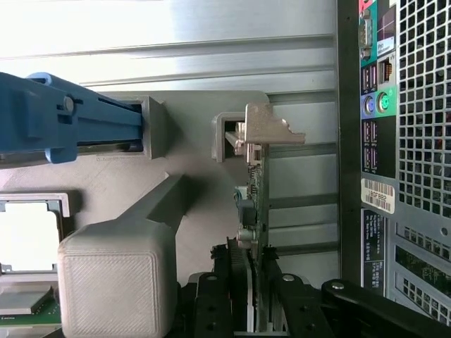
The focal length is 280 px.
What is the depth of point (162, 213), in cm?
12.1
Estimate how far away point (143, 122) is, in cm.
16.6
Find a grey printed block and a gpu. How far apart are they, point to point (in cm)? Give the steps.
Grey printed block: at (115, 282), depth: about 7.0 cm
Gpu: at (257, 182), depth: about 14.0 cm
Offset across the image: about 5.0 cm
Depth offset = 14.0 - 7.0 = 7.0 cm
Distance = sqrt(offset across the image^2 + depth offset^2) = sqrt(5.0^2 + 7.0^2) = 8.6 cm
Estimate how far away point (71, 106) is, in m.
0.083
